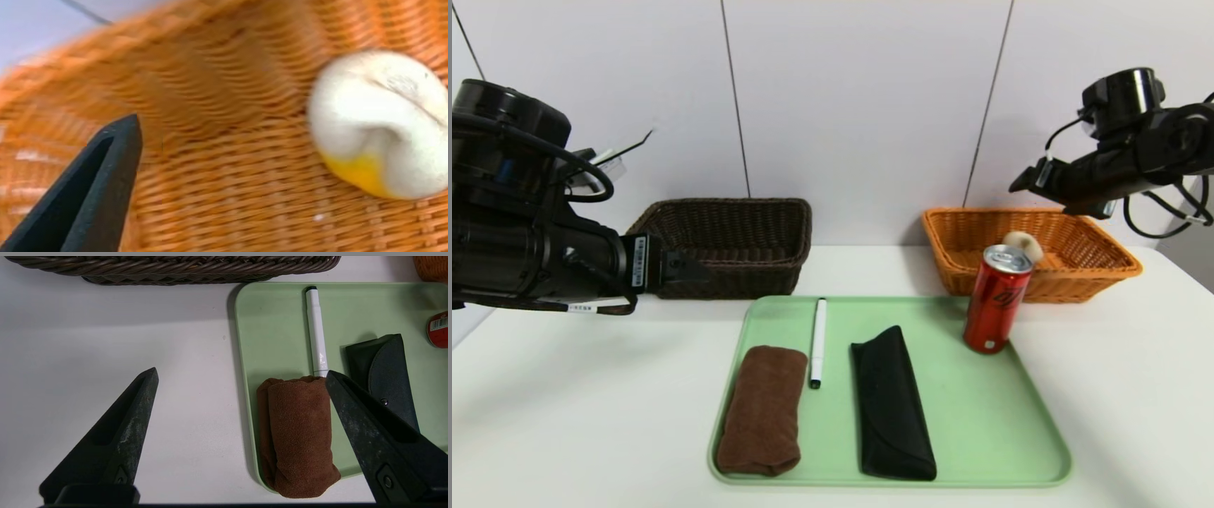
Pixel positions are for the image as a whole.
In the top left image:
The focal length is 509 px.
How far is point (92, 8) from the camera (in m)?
0.20
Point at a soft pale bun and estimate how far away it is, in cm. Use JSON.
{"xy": [389, 123], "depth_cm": 19.1}
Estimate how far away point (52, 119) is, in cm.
23.7
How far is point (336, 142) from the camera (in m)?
0.21
